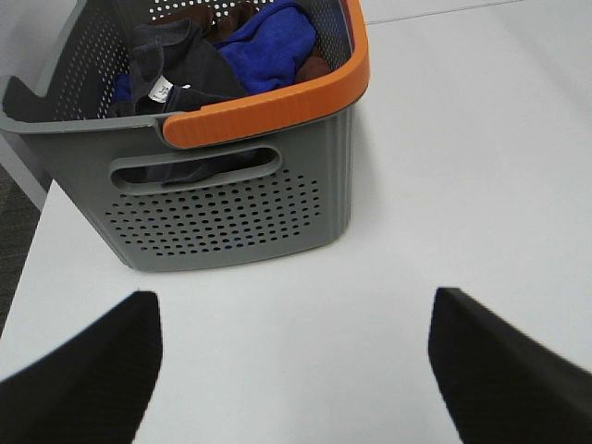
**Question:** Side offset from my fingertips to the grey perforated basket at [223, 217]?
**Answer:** 2.2 inches left.

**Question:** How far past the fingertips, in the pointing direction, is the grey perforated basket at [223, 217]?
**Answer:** 9.6 inches.

